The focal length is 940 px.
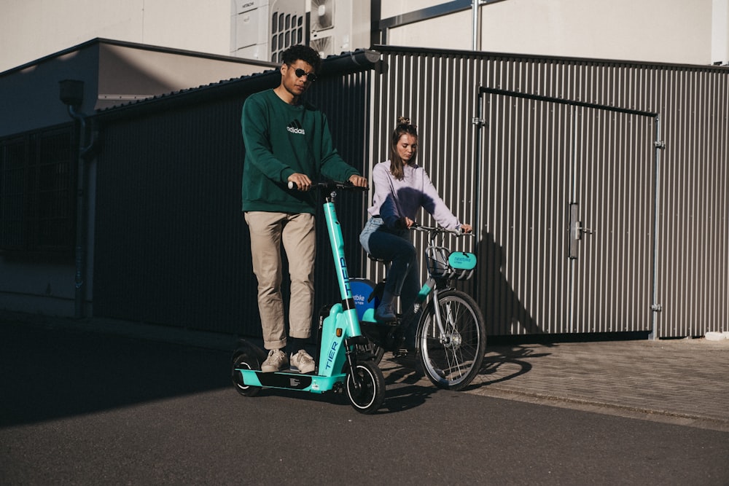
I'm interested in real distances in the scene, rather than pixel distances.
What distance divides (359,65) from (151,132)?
458cm

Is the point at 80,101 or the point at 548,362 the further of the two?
the point at 80,101

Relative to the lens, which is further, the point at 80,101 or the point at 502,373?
the point at 80,101

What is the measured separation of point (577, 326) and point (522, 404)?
4.40 meters

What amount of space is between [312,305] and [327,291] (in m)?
3.84

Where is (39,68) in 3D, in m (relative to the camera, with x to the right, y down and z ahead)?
(-5.59, -3.01, 16.09)

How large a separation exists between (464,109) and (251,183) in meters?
4.20

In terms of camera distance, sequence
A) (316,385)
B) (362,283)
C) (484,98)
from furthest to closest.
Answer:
(484,98) > (362,283) > (316,385)

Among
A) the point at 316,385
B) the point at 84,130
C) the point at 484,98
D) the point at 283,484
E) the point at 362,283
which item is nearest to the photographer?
the point at 283,484

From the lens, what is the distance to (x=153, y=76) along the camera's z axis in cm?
1492

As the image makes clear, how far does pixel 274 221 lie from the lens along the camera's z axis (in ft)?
19.0

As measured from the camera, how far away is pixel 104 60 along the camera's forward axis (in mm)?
14266

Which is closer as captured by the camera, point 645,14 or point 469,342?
point 469,342

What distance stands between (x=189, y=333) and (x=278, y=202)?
6.05m

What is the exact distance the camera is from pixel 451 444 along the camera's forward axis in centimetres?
460

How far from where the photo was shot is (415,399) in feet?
19.7

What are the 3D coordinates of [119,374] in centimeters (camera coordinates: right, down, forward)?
(-191, 103, 729)

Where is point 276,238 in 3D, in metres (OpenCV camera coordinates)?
(-0.55, -0.03, 5.86)

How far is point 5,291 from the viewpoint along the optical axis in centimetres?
1675

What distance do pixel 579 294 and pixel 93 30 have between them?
55.6 ft

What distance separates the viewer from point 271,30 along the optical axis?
1741 centimetres

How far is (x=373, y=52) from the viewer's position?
9078 millimetres

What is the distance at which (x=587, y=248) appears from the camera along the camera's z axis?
1021cm
